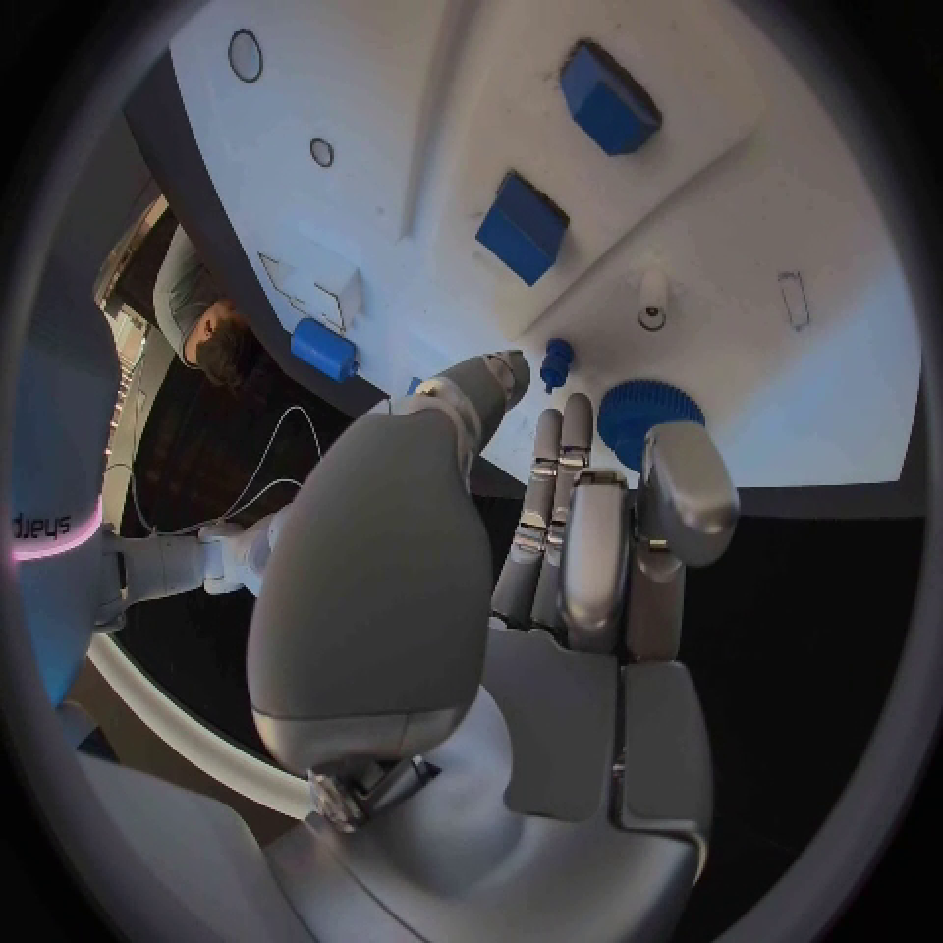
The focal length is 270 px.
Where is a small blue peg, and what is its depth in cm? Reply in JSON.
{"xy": [556, 364], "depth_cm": 12.0}
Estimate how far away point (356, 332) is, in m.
0.210
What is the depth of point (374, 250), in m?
0.118
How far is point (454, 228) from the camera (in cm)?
8.6
